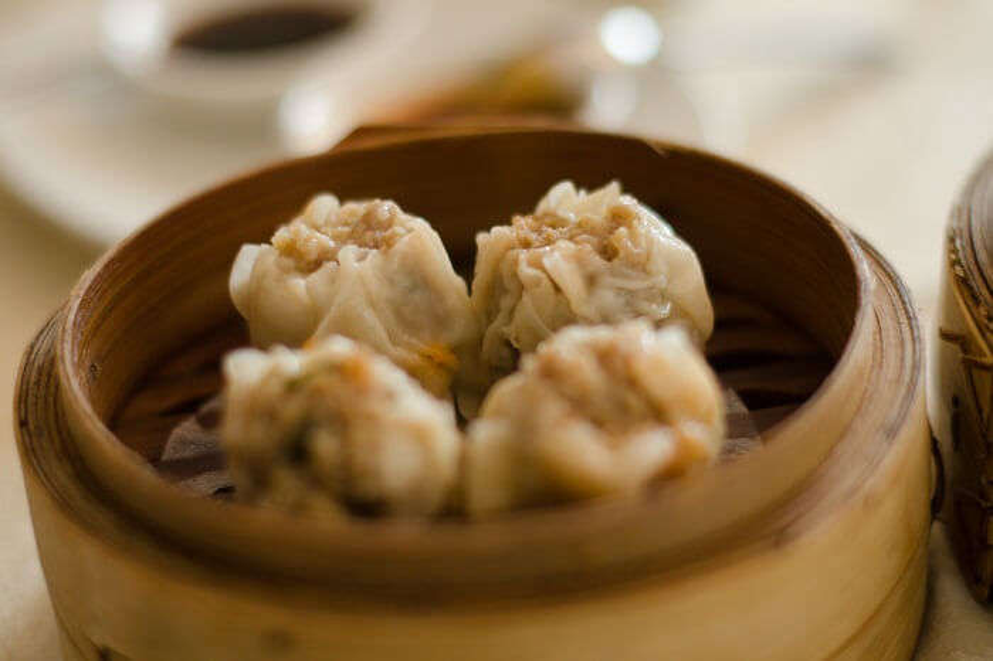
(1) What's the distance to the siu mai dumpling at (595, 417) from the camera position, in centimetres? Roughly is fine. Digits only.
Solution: 34
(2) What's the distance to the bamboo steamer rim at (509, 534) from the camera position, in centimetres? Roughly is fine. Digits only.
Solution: 32
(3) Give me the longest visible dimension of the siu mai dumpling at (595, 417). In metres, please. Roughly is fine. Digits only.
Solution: 0.05
